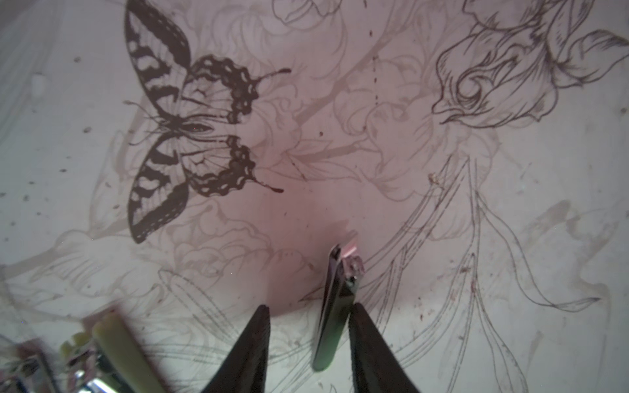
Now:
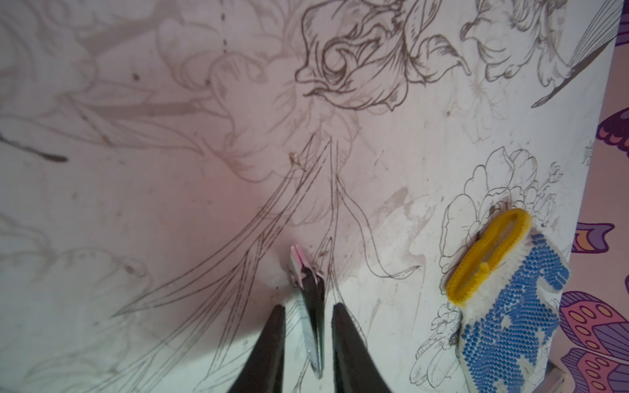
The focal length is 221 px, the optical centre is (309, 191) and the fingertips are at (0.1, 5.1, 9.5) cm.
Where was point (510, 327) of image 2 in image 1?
out of view
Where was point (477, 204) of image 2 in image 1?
out of view
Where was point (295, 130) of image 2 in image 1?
[433, 154]
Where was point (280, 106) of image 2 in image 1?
[420, 136]
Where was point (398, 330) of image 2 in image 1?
[573, 378]
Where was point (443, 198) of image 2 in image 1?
[626, 214]
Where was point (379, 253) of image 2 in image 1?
[535, 276]
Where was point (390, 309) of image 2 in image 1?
[558, 348]
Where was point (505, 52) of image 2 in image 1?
out of view
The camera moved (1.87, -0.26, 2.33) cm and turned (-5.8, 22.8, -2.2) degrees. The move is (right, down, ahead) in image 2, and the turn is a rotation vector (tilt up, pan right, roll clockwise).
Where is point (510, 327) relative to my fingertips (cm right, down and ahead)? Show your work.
Same point in image 1: out of view, so can't triangulate
Depth: about 18.8 cm
Right of the camera: about 17.2 cm
Down from the camera: about 10.8 cm
Offset = (right, down, depth) - fingertips = (17.2, 10.8, 18.8) - (0.1, 5.1, 9.5) = (17.1, 5.7, 9.3) cm
Is that point where the fingertips would close? no
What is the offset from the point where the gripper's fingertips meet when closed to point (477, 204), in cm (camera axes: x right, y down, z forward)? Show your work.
Same point in image 1: out of view, so can't triangulate
Depth: about 14.0 cm
Right of the camera = (x - centre x) * depth / focal length = (477 - 309) * 14.0 / 221 = 10.6 cm
Down from the camera = (y - centre y) * depth / focal length = (204 - 191) * 14.0 / 221 = 0.8 cm
Offset = (right, down, depth) - fingertips = (10.6, 0.8, 14.0) - (0.1, 5.1, 9.5) = (10.5, -4.3, 4.5) cm
Is that point where the fingertips would close? no
